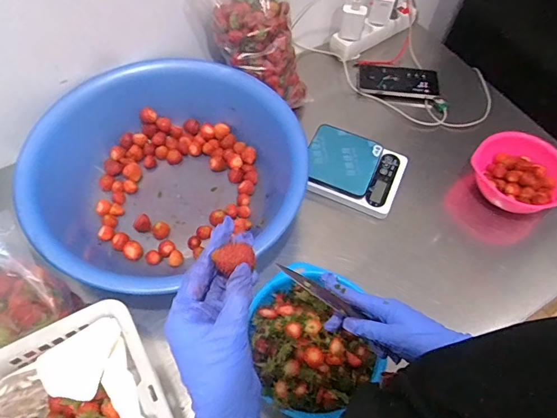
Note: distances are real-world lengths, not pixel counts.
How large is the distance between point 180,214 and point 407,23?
0.668 metres

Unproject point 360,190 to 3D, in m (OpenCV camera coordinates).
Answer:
(0.137, -0.032, 0.722)

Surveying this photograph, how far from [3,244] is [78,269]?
102 millimetres

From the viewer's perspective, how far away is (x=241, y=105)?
75.6 cm

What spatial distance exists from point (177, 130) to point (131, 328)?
0.417 meters

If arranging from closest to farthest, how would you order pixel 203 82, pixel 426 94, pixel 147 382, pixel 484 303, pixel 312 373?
pixel 147 382
pixel 312 373
pixel 484 303
pixel 203 82
pixel 426 94

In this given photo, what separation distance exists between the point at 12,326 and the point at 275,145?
45.7 centimetres

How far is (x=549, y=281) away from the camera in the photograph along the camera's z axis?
0.715 metres

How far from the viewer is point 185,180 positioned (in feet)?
2.451

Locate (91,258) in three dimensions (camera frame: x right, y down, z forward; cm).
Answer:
(-26.9, 7.0, 61.5)

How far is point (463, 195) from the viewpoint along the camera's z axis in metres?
0.780

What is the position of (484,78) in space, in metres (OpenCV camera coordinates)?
(0.460, -0.291, 0.959)

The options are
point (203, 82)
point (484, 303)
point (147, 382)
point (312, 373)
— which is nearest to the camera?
point (147, 382)

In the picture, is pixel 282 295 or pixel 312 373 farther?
pixel 282 295

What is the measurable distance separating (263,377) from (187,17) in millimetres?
589

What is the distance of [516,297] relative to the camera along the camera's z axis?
0.697 m

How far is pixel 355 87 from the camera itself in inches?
34.96

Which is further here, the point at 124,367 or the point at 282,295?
the point at 282,295

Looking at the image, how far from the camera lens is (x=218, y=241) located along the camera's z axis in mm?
308

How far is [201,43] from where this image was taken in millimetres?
767

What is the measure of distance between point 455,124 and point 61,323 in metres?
0.762

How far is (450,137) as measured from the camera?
2.767 ft

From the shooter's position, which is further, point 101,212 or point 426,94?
point 426,94
